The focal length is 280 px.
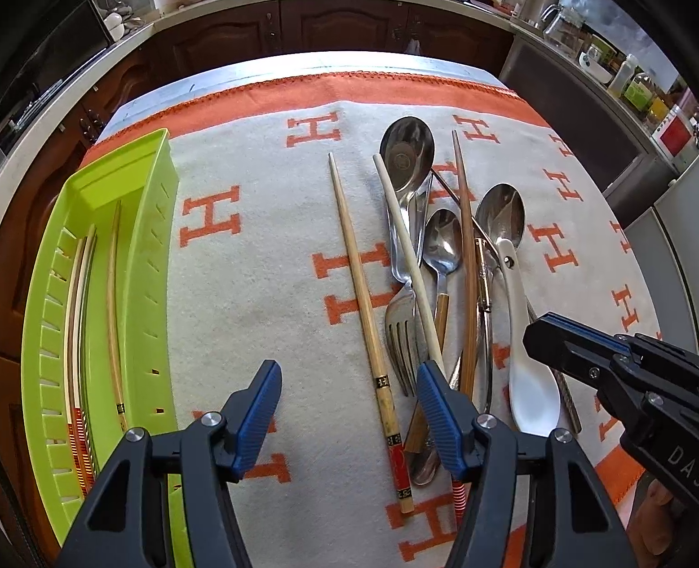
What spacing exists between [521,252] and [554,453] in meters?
0.165

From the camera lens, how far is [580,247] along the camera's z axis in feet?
0.634

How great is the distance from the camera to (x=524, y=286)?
0.554 ft

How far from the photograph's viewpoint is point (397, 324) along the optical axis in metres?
0.145

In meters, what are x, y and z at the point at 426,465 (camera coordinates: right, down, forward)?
(0.041, 0.094, 0.118)

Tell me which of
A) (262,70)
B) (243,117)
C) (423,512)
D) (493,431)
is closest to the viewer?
(493,431)

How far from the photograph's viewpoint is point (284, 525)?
0.331 ft

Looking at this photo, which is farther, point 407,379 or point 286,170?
point 286,170

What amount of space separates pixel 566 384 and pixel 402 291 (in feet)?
0.445

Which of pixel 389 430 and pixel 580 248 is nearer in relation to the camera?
pixel 389 430

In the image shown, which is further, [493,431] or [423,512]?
[423,512]

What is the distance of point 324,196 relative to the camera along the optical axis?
0.606 ft

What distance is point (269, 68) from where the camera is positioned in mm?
285

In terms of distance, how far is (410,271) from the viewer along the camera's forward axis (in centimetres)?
15.1

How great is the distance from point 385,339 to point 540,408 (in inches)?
4.29

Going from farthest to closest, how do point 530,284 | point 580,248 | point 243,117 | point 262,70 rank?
point 262,70
point 243,117
point 580,248
point 530,284

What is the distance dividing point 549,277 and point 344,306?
6.33 inches

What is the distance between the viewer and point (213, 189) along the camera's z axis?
0.183m

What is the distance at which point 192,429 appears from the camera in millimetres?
65

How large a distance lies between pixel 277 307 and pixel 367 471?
0.332 feet

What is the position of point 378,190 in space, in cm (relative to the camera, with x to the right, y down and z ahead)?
(2.1, -6.7, 19.0)

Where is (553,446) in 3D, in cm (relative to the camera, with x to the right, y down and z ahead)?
(6.0, 4.7, 5.4)

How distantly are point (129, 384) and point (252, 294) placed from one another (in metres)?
0.086
